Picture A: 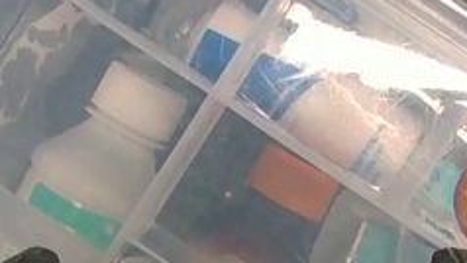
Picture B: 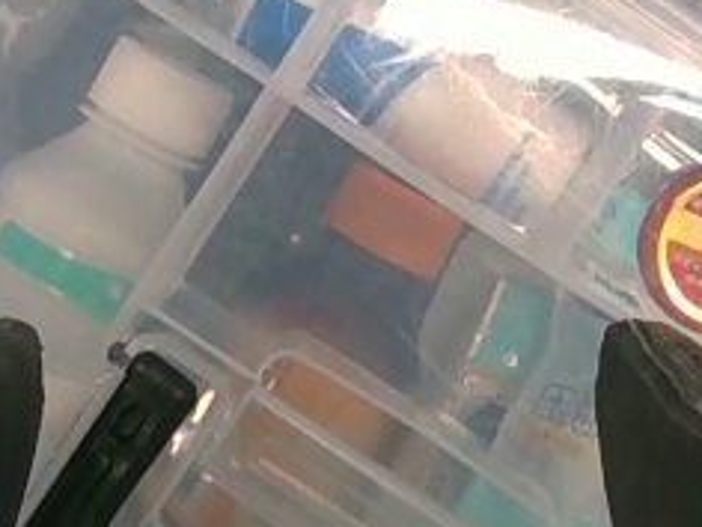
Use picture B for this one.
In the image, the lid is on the left.
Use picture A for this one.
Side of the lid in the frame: left.
